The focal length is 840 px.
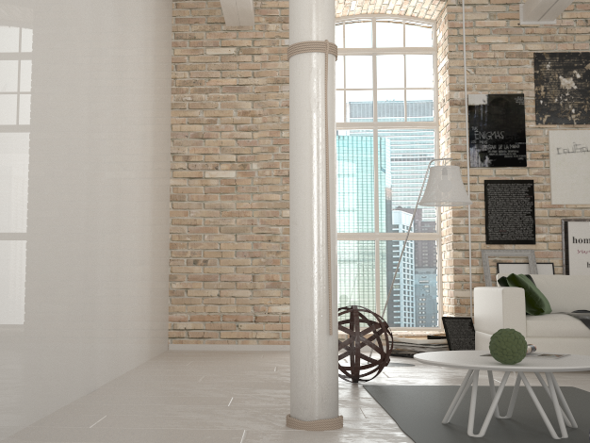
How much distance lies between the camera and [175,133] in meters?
9.00

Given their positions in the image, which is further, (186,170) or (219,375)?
(186,170)

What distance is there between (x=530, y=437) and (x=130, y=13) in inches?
178

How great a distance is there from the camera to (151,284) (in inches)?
305

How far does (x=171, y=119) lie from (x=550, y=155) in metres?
4.04

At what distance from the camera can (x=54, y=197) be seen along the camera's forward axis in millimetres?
4502

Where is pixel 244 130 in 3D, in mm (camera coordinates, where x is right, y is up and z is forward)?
(-547, 982, 9016)

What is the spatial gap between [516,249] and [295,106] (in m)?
5.30

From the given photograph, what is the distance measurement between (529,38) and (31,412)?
6899 millimetres

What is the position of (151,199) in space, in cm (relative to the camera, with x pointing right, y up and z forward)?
(-134, 21, 773)

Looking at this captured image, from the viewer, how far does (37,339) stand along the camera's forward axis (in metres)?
4.21

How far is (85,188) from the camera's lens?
5202 mm

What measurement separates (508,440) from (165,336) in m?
5.33

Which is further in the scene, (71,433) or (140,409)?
(140,409)

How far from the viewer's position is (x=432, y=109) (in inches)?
384

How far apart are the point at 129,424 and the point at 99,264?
5.55ft

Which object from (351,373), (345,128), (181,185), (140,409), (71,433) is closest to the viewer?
(71,433)

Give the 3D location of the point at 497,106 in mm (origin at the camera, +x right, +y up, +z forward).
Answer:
(2132, 1216, 9024)

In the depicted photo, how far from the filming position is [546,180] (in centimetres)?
899

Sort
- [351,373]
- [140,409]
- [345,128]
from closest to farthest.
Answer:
[140,409], [351,373], [345,128]

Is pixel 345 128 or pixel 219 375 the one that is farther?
pixel 345 128

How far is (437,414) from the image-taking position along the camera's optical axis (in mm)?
4561

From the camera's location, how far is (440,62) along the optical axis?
956cm
